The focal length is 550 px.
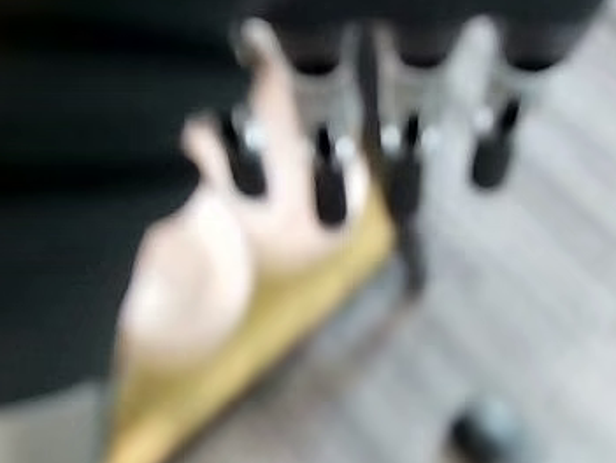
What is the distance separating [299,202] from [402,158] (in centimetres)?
19.8

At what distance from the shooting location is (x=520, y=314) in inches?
23.93

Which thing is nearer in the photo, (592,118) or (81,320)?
(81,320)

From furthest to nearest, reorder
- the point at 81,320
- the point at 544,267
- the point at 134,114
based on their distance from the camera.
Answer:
1. the point at 544,267
2. the point at 81,320
3. the point at 134,114

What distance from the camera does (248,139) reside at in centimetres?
14.5

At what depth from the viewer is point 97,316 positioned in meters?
0.095

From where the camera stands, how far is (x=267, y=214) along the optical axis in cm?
35.6

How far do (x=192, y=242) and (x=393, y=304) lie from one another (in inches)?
14.52

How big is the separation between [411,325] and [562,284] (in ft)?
0.599

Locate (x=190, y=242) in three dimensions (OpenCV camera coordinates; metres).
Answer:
(-0.067, 0.007, 0.336)

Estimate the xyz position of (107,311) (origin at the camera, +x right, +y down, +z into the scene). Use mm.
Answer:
(-33, 14, 96)

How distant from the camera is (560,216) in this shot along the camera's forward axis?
64.2 cm

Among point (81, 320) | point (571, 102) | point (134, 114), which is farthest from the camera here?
point (571, 102)

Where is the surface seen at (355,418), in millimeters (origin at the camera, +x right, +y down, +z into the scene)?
(54, 213, 612)

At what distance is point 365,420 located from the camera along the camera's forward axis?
0.607 meters

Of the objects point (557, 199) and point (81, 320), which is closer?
point (81, 320)

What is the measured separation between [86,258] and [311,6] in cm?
5.1

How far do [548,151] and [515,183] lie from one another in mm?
60

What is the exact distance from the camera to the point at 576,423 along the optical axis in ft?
1.793

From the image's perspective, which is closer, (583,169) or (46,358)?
(46,358)

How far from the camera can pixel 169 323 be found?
336mm

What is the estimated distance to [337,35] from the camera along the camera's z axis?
11.2 centimetres
